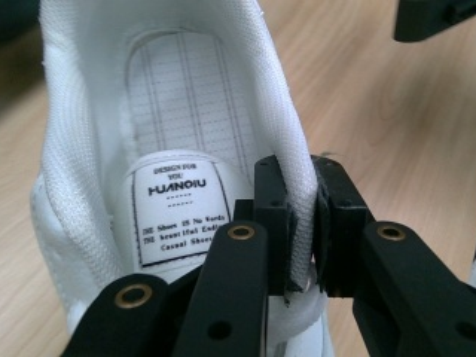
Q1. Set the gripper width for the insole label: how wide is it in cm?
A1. 3.0

